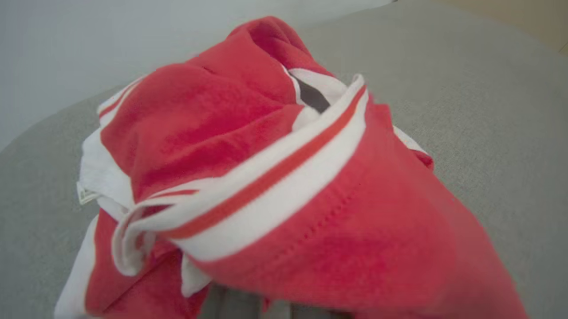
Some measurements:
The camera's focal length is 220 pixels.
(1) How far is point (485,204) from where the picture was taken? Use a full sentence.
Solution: In camera coordinates, point (485,204) has a depth of 18.7 cm.
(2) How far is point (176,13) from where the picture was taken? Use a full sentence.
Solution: In camera coordinates, point (176,13) has a depth of 36.8 cm.
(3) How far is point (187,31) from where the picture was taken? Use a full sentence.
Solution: In camera coordinates, point (187,31) has a depth of 40.2 cm.
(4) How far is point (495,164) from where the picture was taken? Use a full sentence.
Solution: In camera coordinates, point (495,164) has a depth of 20.7 cm.
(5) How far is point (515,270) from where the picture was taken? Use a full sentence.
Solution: In camera coordinates, point (515,270) has a depth of 15.8 cm.
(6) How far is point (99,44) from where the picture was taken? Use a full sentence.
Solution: In camera coordinates, point (99,44) has a depth of 32.1 cm.
